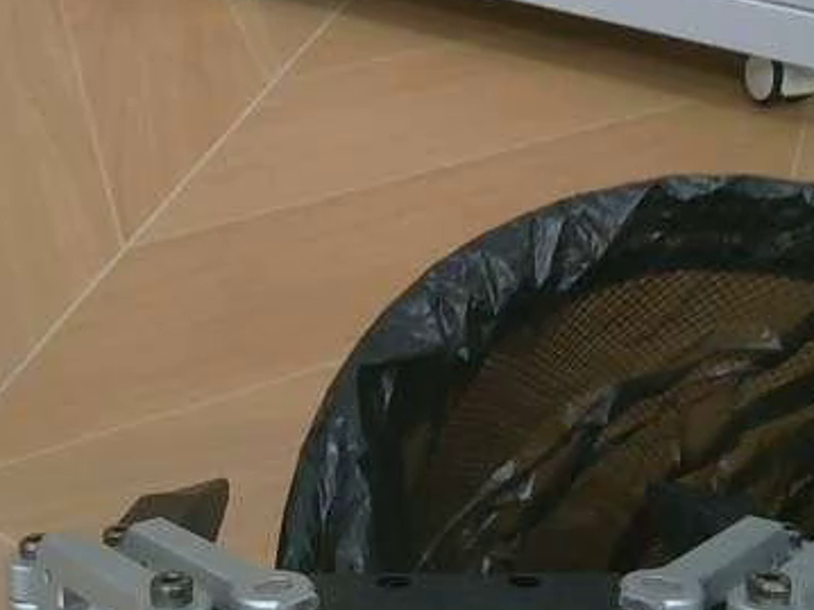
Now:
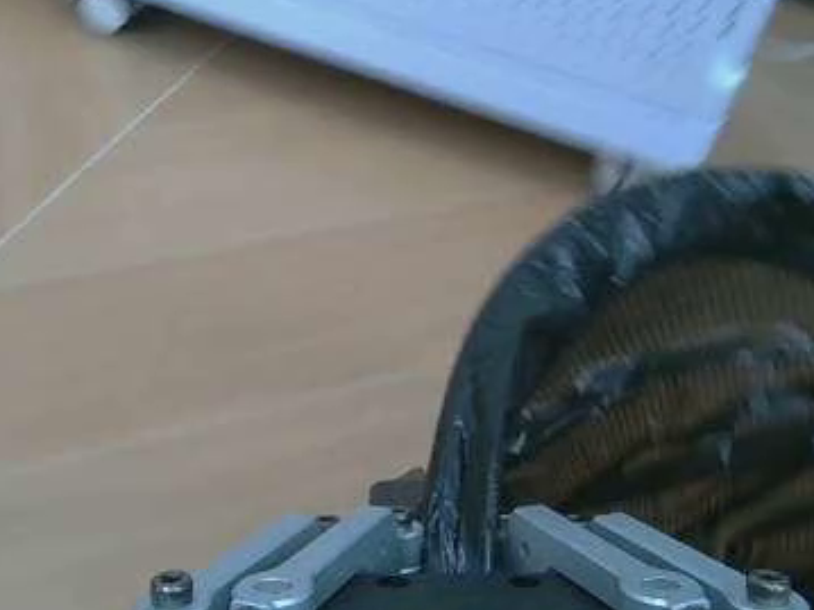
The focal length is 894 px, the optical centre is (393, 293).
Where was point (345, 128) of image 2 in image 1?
[482, 60]
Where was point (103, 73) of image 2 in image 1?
[249, 27]
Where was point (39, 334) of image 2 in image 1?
[214, 277]
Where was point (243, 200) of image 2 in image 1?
[389, 139]
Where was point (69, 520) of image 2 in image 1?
[257, 443]
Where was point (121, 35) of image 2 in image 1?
out of view
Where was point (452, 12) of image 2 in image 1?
out of view
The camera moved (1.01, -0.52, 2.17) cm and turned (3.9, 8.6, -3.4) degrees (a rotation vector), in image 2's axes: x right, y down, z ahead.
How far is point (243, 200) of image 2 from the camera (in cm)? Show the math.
In image 1: (389, 139)
Lens distortion: small
Corrected for the turn = (389, 139) rotated by (-3.9, -8.6, 3.4) degrees = (262, 196)
Disparity in x = 262 − 243 = 19 px
Pixels from centre = 262 − 393 = -131 px
Depth = (focal length × move right − pixels from centre × move ahead) / disparity = (894 × 1.01 − (-131) × 2.17) / 19 = (902.94 − (-284.27)) / 19 = 1187.21 / 19 = 62.5 cm
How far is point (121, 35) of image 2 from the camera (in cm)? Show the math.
In image 1: out of view, so can't triangulate
Depth ≈ 75.6 cm
